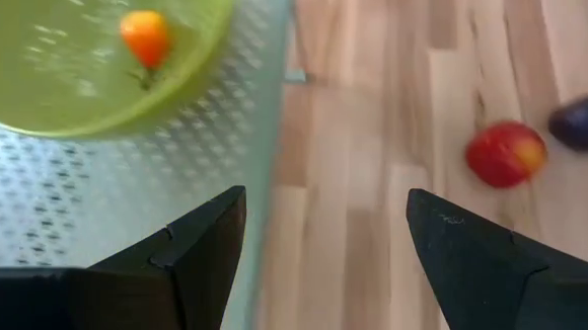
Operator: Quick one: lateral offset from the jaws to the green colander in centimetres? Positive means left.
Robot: 16.1
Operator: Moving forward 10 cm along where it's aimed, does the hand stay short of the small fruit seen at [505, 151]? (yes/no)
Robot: yes
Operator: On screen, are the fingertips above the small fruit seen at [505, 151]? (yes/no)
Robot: no
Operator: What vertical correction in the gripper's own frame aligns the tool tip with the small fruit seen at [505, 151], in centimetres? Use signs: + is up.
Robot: -4.2
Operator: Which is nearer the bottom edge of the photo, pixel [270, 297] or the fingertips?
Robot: pixel [270, 297]
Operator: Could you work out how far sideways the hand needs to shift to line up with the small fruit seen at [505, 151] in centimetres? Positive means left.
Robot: -16.9
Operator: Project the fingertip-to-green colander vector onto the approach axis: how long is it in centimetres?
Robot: 11.1
